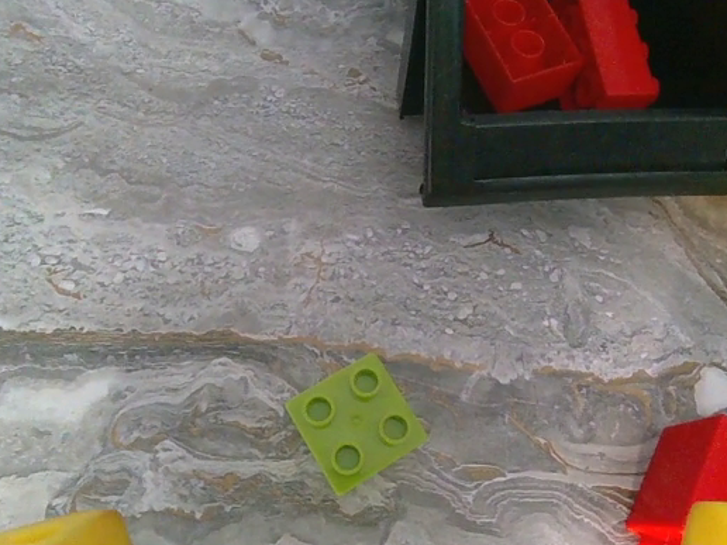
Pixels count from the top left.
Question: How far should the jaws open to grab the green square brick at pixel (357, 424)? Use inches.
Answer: 1.2

